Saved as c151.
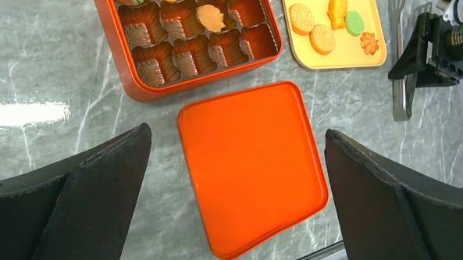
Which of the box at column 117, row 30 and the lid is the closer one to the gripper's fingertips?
the box
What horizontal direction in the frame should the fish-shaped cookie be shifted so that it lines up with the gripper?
left
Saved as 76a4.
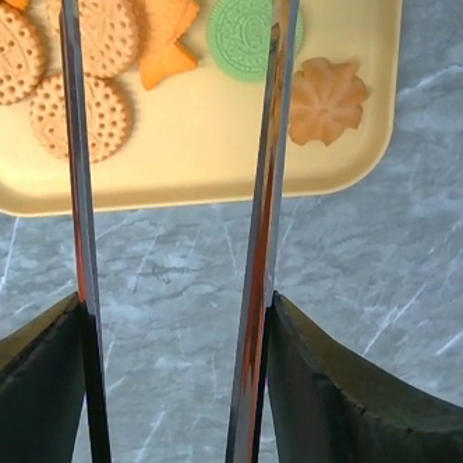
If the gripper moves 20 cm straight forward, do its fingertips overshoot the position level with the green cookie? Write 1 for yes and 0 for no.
1
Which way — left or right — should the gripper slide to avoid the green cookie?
left
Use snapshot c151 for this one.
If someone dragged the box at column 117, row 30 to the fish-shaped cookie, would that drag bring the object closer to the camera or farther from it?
farther
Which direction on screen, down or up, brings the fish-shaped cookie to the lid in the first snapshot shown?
down
